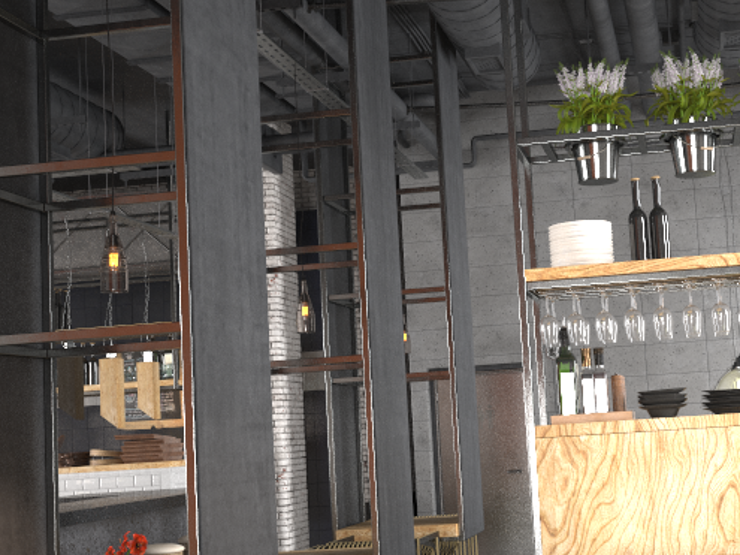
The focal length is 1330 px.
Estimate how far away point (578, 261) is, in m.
6.95
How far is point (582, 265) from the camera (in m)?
6.95
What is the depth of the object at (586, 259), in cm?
697.2
